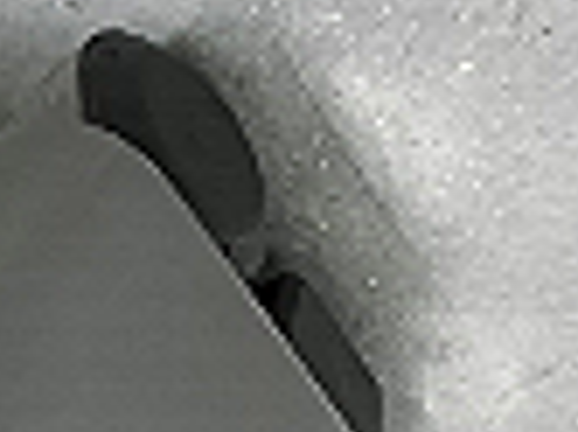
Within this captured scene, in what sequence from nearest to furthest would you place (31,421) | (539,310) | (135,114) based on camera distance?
(31,421) < (135,114) < (539,310)

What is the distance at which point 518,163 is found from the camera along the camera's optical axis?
35.5cm

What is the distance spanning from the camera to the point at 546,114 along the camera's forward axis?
342 millimetres

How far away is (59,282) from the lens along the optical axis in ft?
0.559

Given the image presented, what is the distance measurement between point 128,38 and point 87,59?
3.6 cm

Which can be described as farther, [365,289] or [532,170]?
[365,289]

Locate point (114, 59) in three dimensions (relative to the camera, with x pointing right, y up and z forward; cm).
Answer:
(-7.9, 7.1, 28.2)

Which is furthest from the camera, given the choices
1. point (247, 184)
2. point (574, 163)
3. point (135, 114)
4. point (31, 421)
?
point (574, 163)

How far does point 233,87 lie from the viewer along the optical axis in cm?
36.4

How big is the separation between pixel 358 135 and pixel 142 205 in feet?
0.608

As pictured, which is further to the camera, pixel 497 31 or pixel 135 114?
pixel 497 31

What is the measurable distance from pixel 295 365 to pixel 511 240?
19.5cm

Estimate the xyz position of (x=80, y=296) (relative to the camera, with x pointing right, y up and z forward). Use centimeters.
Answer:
(-6.0, -2.3, 17.3)

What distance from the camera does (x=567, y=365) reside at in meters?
0.399

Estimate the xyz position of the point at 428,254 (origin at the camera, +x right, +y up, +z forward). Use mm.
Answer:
(82, -23, 385)

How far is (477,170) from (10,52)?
287 mm

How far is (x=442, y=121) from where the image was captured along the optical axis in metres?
0.353

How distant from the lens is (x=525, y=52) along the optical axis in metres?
0.331

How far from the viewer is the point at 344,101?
35.7 centimetres

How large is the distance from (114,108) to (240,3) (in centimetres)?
11.9

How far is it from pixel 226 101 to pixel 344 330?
168 mm

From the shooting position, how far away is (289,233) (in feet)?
1.300
